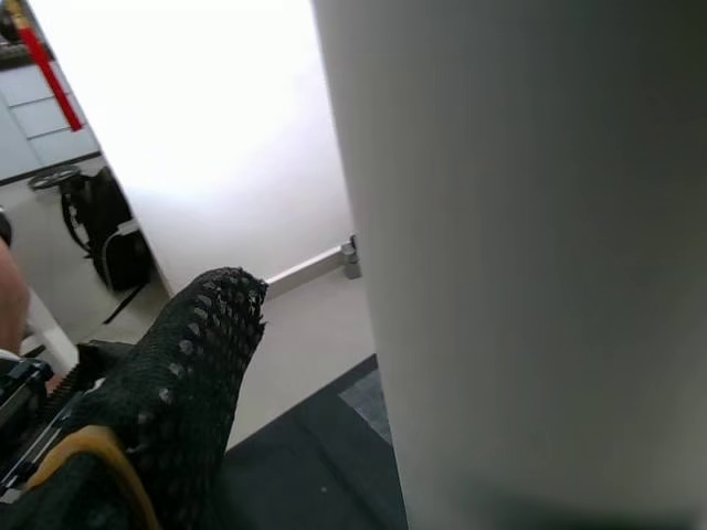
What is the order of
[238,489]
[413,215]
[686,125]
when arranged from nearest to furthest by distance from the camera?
[686,125] < [413,215] < [238,489]

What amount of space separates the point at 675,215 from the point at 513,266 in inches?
0.77

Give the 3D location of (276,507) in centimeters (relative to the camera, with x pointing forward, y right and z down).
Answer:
(26.3, -4.7, 14.7)

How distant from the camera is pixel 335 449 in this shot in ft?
0.956

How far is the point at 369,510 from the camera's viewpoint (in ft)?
0.841

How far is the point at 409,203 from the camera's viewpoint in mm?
65

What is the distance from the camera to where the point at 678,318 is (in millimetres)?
60

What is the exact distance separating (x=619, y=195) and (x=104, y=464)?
0.075 metres

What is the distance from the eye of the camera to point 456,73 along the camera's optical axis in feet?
0.176

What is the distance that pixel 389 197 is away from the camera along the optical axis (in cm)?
6.8

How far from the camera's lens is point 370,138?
0.067 metres

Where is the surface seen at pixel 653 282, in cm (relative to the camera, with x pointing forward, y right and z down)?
(5.8, 3.8, 0.3)

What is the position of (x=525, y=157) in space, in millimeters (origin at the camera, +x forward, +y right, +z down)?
(54, 20, -12)

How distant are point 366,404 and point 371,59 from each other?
0.290 meters

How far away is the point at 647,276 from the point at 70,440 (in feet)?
0.273

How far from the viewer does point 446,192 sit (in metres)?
0.061

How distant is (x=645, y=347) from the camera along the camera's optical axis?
0.205 ft

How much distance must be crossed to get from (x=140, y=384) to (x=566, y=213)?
2.75 inches

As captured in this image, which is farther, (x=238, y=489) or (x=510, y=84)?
(x=238, y=489)

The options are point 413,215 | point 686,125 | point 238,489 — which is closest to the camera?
point 686,125

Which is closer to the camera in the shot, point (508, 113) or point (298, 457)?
point (508, 113)

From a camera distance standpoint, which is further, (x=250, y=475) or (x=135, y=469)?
(x=250, y=475)
